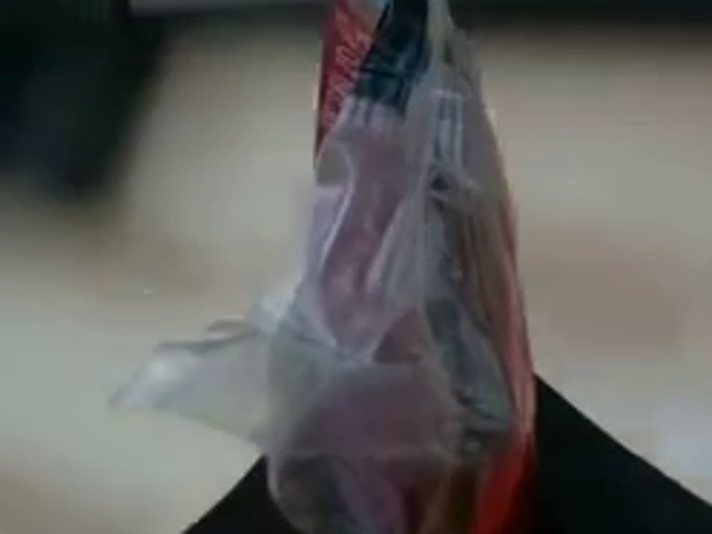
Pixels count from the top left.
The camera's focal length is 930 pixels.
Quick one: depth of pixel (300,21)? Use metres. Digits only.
0.383

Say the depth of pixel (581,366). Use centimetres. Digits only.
28.2

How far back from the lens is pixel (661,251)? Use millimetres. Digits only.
285

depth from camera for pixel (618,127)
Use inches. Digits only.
12.0

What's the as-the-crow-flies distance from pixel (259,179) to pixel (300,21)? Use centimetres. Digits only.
7.3

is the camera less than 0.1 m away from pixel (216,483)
No.

